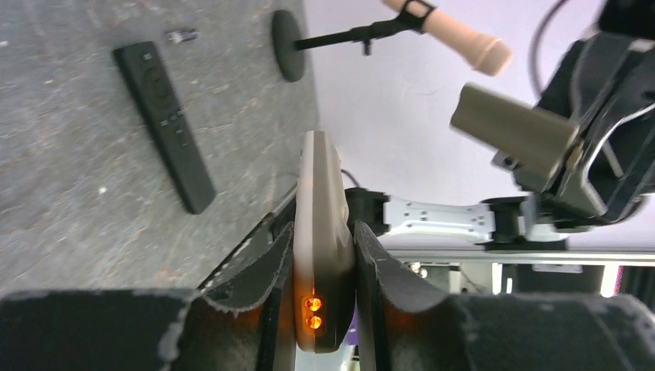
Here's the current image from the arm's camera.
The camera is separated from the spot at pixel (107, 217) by 23 cm.
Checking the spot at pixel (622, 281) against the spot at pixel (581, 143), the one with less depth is the spot at pixel (581, 143).
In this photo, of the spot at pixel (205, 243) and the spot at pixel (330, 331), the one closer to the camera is the spot at pixel (330, 331).
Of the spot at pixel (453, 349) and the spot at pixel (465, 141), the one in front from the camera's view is the spot at pixel (453, 349).
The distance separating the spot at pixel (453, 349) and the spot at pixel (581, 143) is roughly 15 cm.
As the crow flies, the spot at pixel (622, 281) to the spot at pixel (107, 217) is 116 cm.
